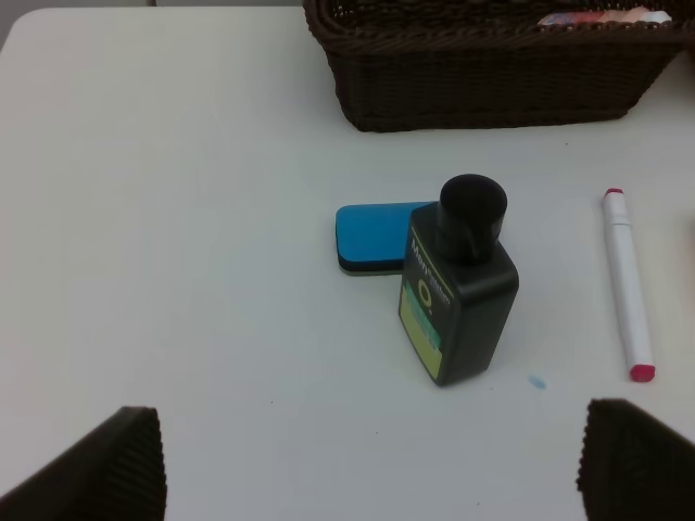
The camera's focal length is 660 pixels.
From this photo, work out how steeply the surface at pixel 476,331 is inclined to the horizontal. 90 degrees
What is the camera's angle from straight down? 36 degrees
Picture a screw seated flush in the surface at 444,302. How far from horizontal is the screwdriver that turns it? 0 degrees
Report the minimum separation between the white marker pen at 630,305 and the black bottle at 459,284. 0.09 metres
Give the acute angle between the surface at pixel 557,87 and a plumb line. 10 degrees
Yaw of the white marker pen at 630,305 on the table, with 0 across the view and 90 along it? 84 degrees
